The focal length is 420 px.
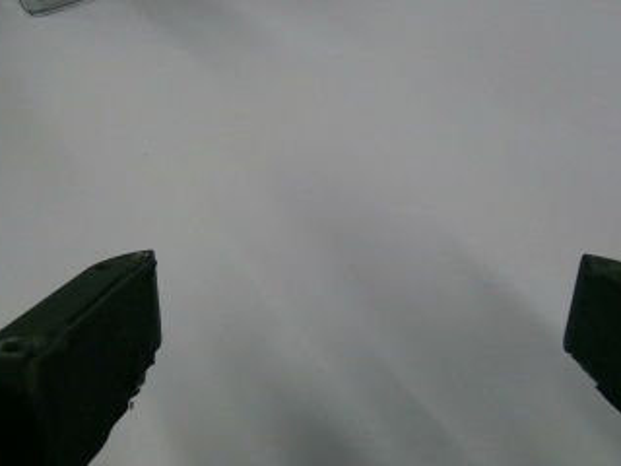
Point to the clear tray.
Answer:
(55,4)

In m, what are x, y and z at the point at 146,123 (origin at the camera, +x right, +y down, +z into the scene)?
(-0.084, -0.056, 0.216)

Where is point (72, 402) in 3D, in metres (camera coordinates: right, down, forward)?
(-0.034, 0.025, 0.061)

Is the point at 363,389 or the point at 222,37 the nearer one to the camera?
the point at 363,389

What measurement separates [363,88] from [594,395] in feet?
0.569

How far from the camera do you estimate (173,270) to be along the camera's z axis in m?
0.167

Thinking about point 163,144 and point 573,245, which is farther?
point 163,144

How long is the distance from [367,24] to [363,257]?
17.3cm

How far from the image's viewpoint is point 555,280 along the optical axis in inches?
6.25

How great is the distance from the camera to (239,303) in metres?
0.158

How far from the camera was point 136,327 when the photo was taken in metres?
0.079

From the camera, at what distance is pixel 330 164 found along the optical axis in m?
0.197

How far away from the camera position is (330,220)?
0.178 metres

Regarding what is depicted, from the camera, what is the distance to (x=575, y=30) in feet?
0.844

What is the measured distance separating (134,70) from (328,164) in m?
0.133

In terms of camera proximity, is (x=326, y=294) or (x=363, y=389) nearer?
(x=363, y=389)

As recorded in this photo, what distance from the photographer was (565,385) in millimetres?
137

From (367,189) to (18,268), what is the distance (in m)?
0.147
